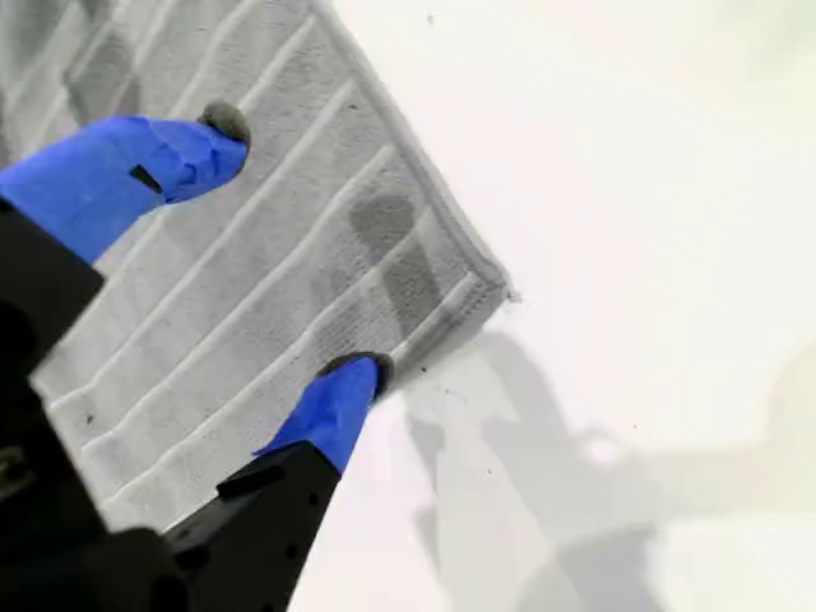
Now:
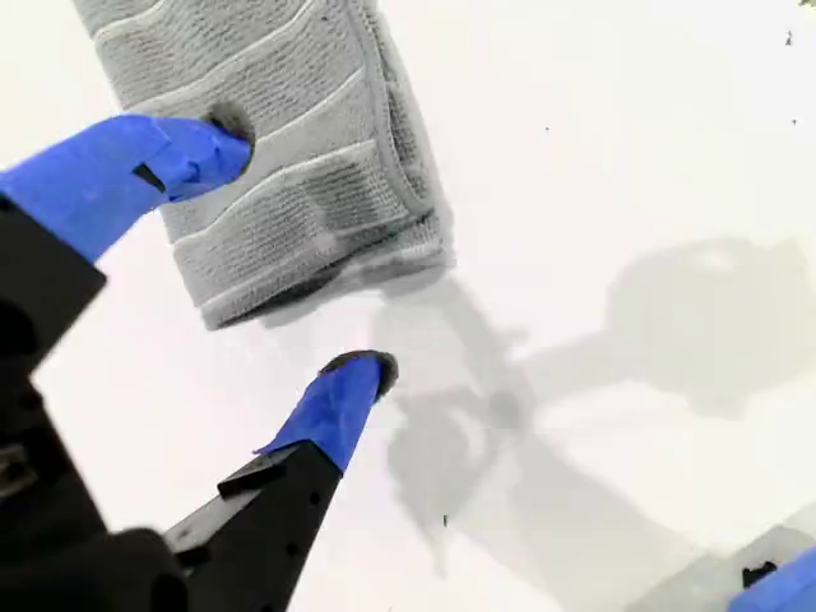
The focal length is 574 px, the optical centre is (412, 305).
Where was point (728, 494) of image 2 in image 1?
out of view
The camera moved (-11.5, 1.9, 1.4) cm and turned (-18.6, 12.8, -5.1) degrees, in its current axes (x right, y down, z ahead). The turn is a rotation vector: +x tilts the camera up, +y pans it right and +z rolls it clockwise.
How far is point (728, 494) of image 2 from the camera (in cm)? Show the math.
In image 1: out of view, so can't triangulate
Depth by eye ≈ 16.4 cm
